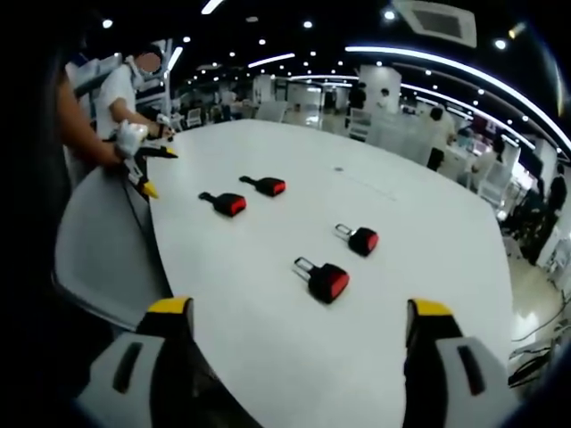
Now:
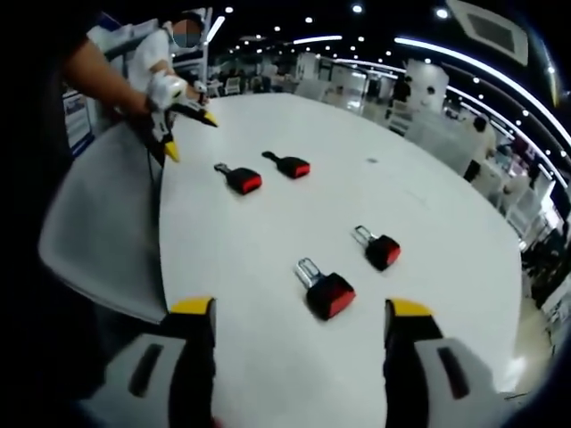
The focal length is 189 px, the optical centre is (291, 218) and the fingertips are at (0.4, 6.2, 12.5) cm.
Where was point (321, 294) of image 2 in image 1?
[320, 283]
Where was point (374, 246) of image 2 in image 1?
[354, 238]
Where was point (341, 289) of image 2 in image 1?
[336, 275]
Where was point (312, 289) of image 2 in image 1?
[312, 280]
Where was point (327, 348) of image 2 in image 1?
[337, 325]
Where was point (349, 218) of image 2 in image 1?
[327, 219]
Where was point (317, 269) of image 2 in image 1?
[311, 264]
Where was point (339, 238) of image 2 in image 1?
[322, 236]
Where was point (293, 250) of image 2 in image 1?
[285, 251]
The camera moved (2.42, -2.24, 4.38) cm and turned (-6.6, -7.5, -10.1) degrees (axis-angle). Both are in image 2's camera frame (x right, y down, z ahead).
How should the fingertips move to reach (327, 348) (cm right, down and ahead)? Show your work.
In image 1: (337, 325)
Lens distortion: too large to triangulate
Depth by eye ~ 17.9 cm
Right of the camera ~ 4.2 cm
Down from the camera ~ 15.1 cm
Offset = (right, down, depth) - fingertips = (4.2, 15.1, 17.9) - (0.4, 6.2, 12.5) = (3.8, 8.9, 5.4) cm
Would the fingertips close on that exact spot? no
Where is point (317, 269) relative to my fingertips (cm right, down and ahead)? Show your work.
In image 1: (311, 264)
Lens distortion: small
With the camera's turn undone = (311, 264) rotated by (6.6, 7.5, 10.1) degrees = (329, 247)
Shift in y = 247 - 269 = -22 px
Pixels from centre = 247 - 218 = 29 px
Depth = (focal length * move down - pixels from centre * move ahead) / shift = (189 * (-2.24) - 29 * 4.38) / (-22) = (-423.36 - 127.02) / (-22) = -550.38 / (-22) = 25.0 cm
Right of the camera ~ 3.5 cm
Down from the camera ~ 7.0 cm
Offset = (right, down, depth) - fingertips = (3.5, 7.0, 25.0) - (0.4, 6.2, 12.5) = (3.1, 0.8, 12.5) cm
Would the fingertips close on that exact spot? no
